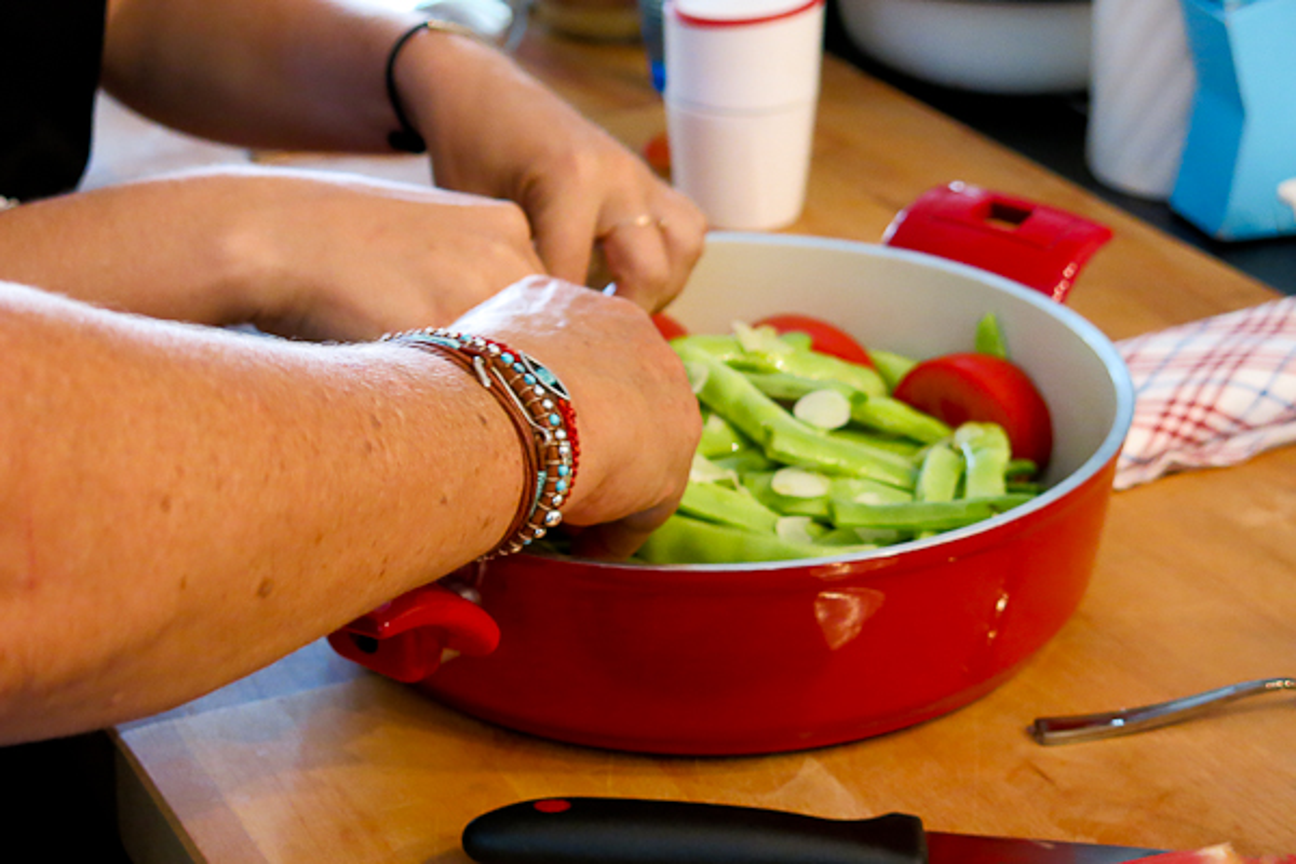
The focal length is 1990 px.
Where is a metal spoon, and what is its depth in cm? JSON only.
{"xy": [1148, 713], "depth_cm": 73.5}
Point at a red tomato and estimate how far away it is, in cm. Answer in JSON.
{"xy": [981, 398], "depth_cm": 85.3}
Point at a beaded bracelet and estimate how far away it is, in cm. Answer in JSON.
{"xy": [528, 417], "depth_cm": 63.8}
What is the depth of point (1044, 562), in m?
0.713
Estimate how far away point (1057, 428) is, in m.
0.860
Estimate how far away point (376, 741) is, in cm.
75.0
